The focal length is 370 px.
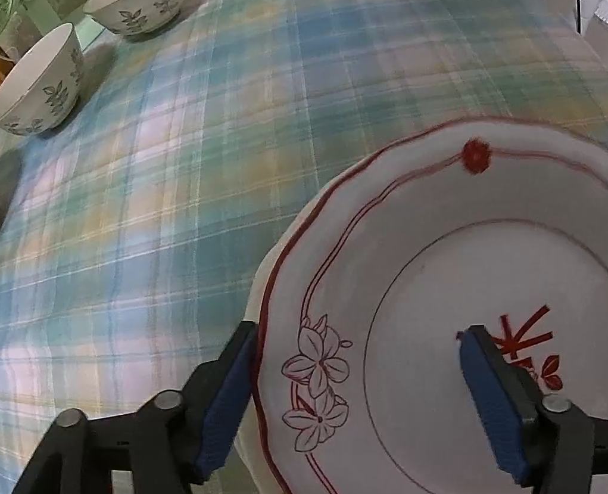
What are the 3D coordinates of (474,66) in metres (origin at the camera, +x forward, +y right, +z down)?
(0.200, 0.109, -0.120)

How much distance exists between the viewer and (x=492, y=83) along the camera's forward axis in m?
0.19

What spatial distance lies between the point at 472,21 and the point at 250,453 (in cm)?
29.9

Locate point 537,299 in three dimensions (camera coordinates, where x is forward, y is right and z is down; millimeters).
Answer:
(116, 86, 21)

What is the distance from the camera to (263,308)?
4.34 inches

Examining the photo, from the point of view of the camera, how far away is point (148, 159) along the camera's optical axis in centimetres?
23.7

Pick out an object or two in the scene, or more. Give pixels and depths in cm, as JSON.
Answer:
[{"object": "red-rimmed plate", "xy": [477, 294], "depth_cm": 12.1}, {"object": "checked tablecloth", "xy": [251, 103], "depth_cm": 23.1}]

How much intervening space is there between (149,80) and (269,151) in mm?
159

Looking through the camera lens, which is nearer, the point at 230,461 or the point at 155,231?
the point at 230,461

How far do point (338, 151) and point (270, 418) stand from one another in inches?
5.79

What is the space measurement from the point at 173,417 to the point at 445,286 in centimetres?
9.8

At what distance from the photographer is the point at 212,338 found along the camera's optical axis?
0.18 metres

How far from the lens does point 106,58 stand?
1.069 feet

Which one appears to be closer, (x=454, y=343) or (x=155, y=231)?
(x=454, y=343)

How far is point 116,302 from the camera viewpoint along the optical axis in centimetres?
20.2

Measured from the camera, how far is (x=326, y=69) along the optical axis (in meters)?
0.23

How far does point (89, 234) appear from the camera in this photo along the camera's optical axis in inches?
8.97

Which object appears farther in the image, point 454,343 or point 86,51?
point 86,51
